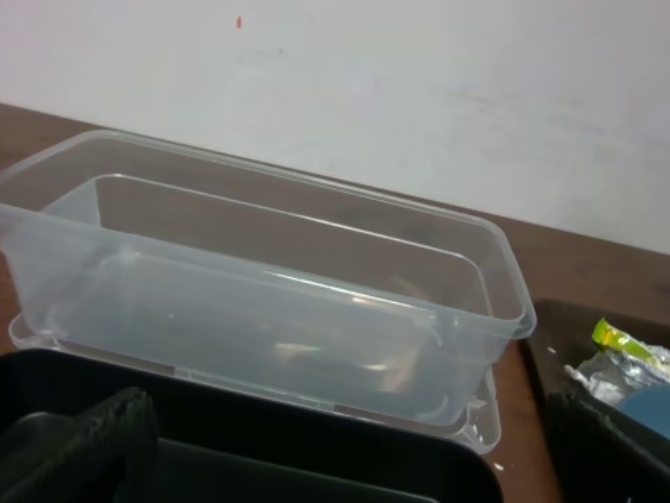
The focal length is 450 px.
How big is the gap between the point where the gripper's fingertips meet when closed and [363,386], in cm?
19.5

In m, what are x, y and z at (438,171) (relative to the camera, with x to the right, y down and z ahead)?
(0.137, -0.105, 0.592)

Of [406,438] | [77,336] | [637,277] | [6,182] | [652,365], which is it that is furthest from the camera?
[637,277]

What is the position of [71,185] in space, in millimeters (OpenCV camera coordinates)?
(-183, -46, 321)

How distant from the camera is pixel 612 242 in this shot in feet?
1.980

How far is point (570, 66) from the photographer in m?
0.512

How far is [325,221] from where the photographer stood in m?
0.354

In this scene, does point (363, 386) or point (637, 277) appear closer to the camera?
point (363, 386)

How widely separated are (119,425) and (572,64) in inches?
23.01

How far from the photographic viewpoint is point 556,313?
427 millimetres

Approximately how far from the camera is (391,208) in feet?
1.118

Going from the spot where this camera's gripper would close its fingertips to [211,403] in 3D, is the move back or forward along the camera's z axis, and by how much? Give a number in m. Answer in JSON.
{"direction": "forward", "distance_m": 0.147}

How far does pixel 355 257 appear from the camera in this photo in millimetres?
364

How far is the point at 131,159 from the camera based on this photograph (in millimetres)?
351

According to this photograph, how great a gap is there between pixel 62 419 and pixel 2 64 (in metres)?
0.551

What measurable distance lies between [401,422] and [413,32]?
0.428 m

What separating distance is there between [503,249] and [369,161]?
324mm

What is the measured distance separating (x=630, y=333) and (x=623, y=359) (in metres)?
0.129

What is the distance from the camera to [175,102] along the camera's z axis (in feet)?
1.932

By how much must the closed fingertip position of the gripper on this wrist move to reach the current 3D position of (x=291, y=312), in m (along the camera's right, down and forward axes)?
(-0.027, 0.000, 0.160)

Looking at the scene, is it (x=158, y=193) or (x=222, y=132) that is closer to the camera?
(x=158, y=193)

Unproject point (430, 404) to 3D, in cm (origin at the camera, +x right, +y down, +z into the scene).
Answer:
(6.1, 9.8, 28.7)

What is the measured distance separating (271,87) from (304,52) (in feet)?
0.196

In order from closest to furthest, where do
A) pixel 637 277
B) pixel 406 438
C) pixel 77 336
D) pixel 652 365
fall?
pixel 406 438 → pixel 77 336 → pixel 652 365 → pixel 637 277

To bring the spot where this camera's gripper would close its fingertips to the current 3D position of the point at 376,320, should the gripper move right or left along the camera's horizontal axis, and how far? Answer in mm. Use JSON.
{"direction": "right", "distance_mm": 20}

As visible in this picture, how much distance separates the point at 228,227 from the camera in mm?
369

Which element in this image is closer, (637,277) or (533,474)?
(533,474)
